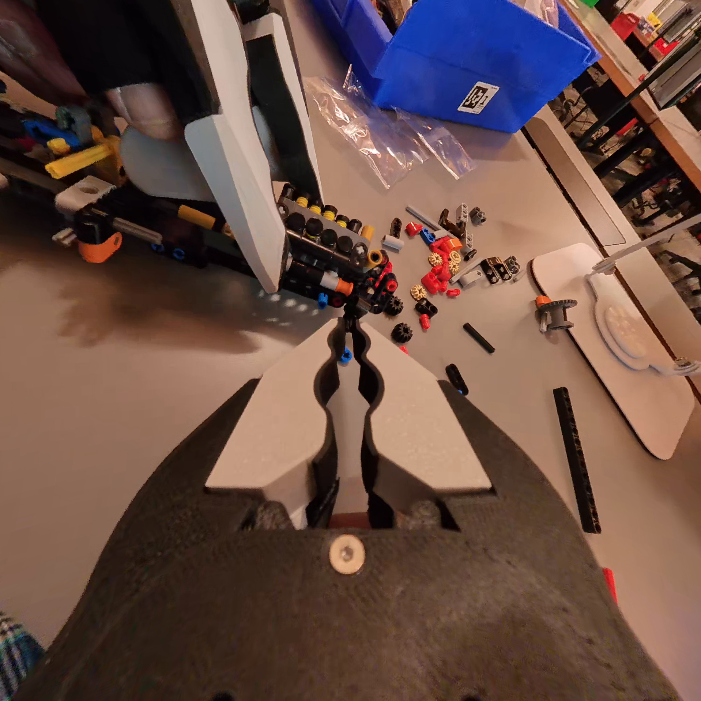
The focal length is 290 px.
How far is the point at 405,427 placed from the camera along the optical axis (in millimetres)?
78

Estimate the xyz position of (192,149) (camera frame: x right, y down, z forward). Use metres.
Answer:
(-0.052, -0.067, 0.098)

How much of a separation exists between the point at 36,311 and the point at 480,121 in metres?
0.467

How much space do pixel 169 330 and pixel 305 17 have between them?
0.364m

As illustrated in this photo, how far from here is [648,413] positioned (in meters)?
0.287

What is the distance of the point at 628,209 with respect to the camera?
3.080 metres

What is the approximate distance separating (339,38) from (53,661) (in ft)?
1.432

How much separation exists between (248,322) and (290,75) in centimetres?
12.1

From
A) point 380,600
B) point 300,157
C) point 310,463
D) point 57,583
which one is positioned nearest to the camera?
point 380,600

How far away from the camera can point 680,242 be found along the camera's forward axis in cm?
336.2

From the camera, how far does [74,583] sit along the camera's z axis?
3.90 inches

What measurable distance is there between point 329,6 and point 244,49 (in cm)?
28.0

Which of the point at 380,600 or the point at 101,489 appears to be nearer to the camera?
the point at 380,600

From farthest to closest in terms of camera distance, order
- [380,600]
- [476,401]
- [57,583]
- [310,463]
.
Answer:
[476,401], [57,583], [310,463], [380,600]

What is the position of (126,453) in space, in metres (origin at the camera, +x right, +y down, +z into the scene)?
(-0.090, 0.041, 0.117)

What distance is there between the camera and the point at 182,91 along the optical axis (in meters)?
0.089

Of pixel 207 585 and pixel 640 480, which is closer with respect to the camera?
pixel 207 585

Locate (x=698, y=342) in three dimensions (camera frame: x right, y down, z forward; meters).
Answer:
(0.500, -0.011, 0.423)

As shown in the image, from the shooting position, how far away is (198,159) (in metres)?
0.100

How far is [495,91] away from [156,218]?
395mm

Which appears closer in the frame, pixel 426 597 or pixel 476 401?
pixel 426 597

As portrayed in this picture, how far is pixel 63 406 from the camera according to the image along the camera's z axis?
11.5cm

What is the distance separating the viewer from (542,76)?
334 millimetres
